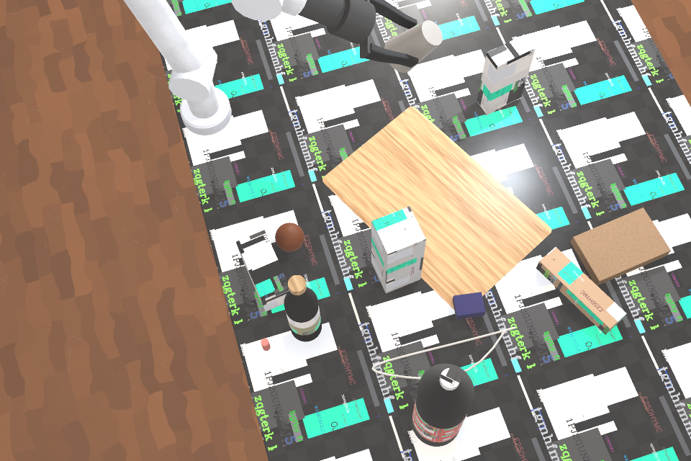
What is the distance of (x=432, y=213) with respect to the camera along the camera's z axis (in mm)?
1742

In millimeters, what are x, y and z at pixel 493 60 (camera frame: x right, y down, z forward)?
(286, -327, 1677)

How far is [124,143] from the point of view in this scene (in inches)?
106.54

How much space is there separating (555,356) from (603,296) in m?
0.144

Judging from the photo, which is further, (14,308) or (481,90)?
(14,308)

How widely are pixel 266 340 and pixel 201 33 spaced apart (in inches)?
29.28

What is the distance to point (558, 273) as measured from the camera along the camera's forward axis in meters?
1.644

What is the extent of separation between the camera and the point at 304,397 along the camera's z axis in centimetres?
159.6

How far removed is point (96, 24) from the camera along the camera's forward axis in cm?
289.8

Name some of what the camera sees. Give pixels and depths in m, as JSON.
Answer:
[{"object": "bottle", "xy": [442, 404], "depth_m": 1.323}, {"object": "block", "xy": [468, 305], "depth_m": 1.637}]

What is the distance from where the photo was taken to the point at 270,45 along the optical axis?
6.303ft

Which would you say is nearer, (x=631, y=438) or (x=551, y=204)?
(x=631, y=438)

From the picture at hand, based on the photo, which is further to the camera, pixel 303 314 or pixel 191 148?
pixel 191 148

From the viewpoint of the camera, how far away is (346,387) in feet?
5.256

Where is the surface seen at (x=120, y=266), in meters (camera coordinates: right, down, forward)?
(-0.657, 0.104, 2.537)

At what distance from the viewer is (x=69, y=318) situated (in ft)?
8.119

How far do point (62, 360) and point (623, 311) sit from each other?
1.554 metres

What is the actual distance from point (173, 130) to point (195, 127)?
3.117 ft
